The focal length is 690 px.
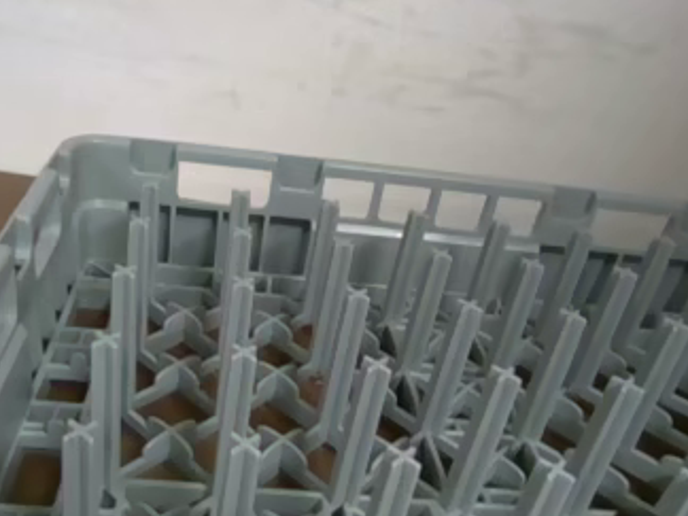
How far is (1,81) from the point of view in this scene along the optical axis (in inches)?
22.17

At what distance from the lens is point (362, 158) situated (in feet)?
1.991

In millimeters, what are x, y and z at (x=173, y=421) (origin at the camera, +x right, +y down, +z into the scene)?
(-87, 83, 340)

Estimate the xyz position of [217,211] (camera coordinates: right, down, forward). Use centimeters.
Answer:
(-8.6, -3.1, 45.8)

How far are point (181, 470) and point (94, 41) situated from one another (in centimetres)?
39.3

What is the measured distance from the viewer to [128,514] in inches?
10.86

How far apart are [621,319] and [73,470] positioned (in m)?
0.383

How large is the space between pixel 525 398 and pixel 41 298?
259mm

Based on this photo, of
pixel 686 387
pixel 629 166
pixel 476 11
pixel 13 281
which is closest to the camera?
pixel 13 281

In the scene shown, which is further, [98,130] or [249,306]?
[98,130]

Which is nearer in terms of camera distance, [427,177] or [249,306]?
[249,306]

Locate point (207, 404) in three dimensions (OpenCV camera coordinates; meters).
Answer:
(-0.072, 0.076, 0.352)

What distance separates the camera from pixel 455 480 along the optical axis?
12.43 inches

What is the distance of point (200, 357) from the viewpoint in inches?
15.31

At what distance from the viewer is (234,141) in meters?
0.596

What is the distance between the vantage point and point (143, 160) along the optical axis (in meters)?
0.432

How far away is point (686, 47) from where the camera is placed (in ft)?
1.910

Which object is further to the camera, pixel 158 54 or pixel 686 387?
pixel 158 54

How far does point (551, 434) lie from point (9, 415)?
0.930 feet

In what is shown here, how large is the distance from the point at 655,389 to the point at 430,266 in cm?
13.9

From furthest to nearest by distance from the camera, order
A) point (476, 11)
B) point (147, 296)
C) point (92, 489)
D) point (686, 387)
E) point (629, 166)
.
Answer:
point (629, 166)
point (476, 11)
point (686, 387)
point (147, 296)
point (92, 489)

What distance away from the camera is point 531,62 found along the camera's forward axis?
580 millimetres

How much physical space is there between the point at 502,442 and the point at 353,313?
0.366ft
